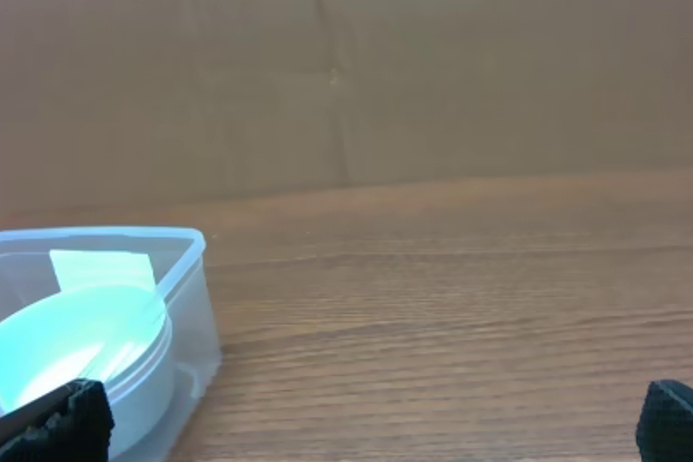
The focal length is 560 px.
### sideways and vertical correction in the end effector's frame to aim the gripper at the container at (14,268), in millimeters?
left by 254 millimeters, down by 133 millimeters

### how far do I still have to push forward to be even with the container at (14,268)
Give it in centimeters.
around 27.0 centimeters

